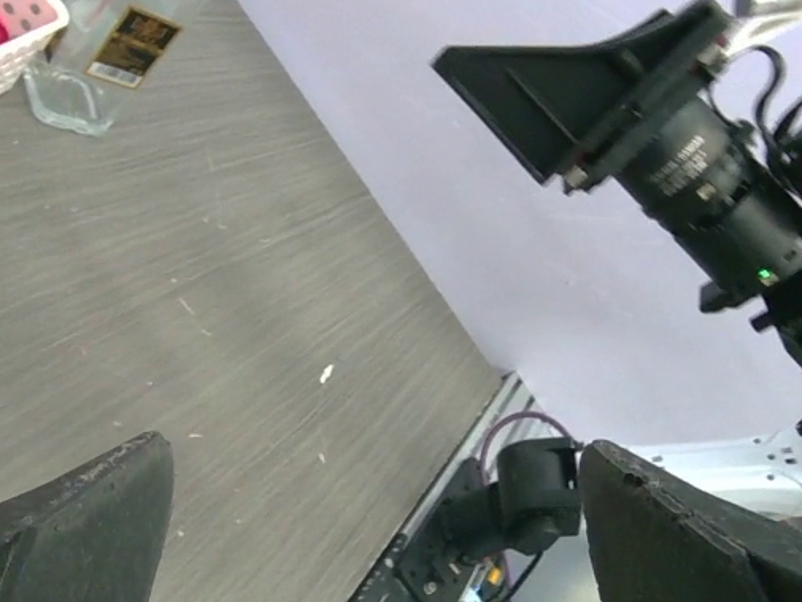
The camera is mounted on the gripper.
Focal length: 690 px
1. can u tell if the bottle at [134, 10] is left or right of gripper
left
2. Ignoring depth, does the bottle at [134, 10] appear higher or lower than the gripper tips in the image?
higher
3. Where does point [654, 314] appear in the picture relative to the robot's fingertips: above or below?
above
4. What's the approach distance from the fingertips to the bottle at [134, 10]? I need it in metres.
~0.404 metres
